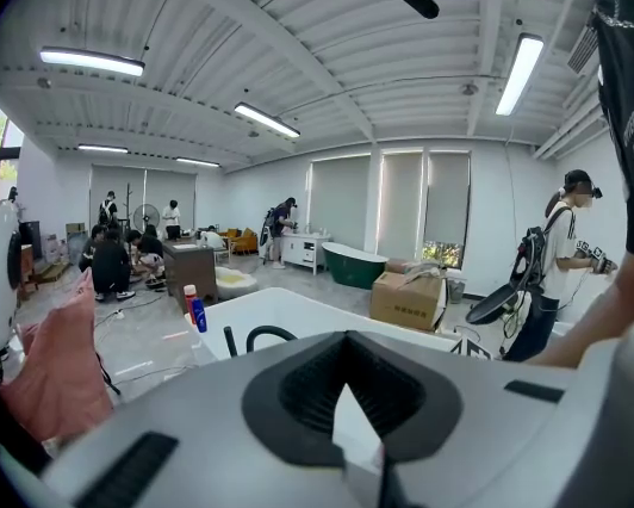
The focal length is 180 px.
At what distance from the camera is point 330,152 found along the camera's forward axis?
376.0 centimetres

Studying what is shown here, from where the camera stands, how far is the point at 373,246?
3485 millimetres

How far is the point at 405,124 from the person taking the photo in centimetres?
244.9

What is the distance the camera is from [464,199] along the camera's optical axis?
2443mm

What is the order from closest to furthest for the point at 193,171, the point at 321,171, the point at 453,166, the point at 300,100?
1. the point at 300,100
2. the point at 453,166
3. the point at 321,171
4. the point at 193,171

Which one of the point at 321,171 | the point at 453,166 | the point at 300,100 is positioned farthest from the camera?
the point at 321,171

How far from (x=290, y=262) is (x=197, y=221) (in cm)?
354.0

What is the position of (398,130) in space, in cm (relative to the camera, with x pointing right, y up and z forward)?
(139.2, 220.6, 257.4)

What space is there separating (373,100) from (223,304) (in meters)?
3.04

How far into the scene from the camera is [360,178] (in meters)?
3.47

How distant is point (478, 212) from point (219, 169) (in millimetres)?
7654

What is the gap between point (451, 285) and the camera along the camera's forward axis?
2.32m

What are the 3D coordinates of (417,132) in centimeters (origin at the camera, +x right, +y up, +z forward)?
(166.2, 208.1, 238.9)

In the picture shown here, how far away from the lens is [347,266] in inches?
116.99

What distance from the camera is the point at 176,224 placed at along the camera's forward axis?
4520mm

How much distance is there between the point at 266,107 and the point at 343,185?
2134 mm

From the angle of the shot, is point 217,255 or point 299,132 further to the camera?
point 217,255

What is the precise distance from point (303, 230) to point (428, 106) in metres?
3.62

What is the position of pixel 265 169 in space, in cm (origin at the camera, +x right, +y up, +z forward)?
(-156.6, 244.2, 495.4)

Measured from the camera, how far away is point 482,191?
2.16 metres

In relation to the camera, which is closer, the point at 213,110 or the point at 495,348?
the point at 495,348

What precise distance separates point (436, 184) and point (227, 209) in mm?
6376

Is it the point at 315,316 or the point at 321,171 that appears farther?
the point at 321,171
